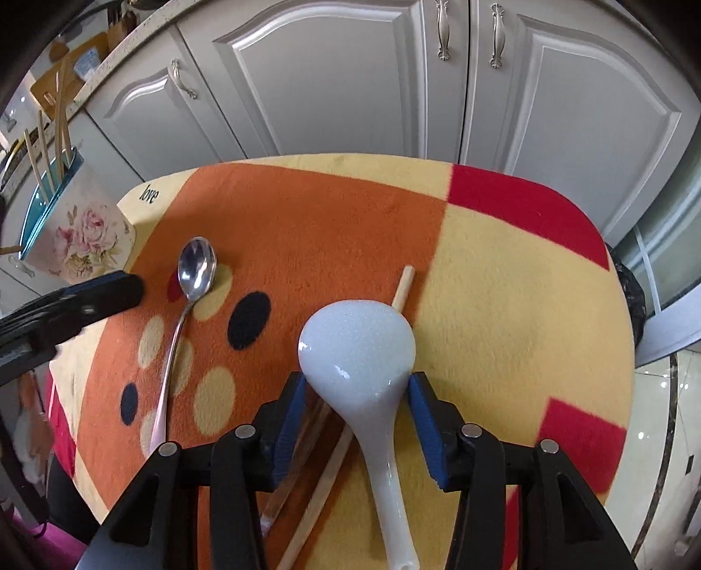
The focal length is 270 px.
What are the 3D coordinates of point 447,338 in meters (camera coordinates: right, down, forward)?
(0.047, 0.014, 0.129)

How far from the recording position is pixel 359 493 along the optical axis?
10.8 centimetres

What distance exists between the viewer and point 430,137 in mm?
373

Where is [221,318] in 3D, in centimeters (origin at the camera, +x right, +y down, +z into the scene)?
(-8.3, 0.5, 15.6)

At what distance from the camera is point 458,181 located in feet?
0.538

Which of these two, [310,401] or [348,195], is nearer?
[310,401]

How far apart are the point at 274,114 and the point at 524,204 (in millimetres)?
453

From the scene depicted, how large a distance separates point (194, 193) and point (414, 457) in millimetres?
281

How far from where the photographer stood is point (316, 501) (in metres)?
0.108

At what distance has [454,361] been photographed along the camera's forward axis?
0.408 feet

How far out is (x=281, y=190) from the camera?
18.8 cm

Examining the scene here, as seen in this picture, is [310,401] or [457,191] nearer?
[310,401]

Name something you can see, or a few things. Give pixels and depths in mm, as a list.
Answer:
- wooden chopstick (346, 439): 118 mm
- counter (526, 285): 131 mm

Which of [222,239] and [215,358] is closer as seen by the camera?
[215,358]

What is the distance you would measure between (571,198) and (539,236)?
0.418m

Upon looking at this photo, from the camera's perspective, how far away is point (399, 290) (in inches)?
5.50

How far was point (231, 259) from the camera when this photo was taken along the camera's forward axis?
0.562 ft

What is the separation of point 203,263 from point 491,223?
18.6 centimetres
